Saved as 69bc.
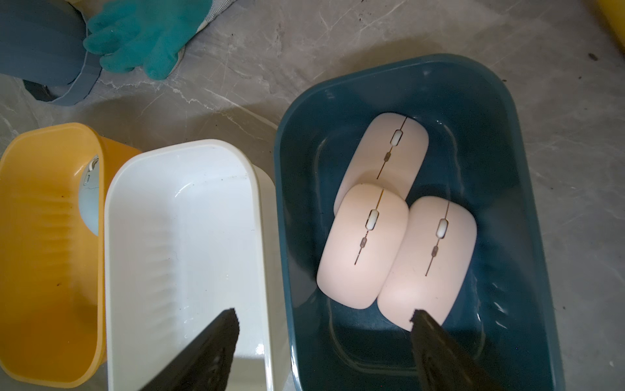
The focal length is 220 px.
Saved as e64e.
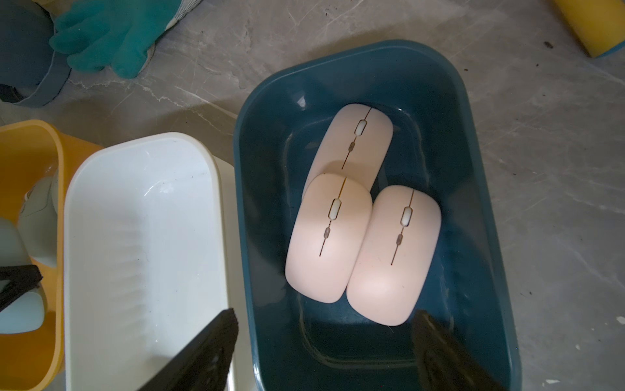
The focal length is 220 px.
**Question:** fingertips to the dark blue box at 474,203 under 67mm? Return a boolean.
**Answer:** false

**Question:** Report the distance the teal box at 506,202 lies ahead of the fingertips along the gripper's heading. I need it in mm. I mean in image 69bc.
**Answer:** 69mm

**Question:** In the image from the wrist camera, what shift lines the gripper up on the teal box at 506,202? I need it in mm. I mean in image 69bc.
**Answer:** right 126mm, up 18mm

